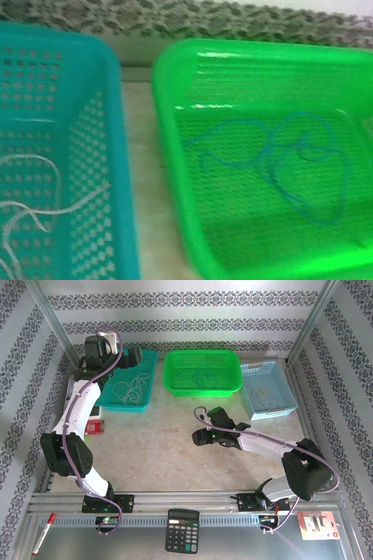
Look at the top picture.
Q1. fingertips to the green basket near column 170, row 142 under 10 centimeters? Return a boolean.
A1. False

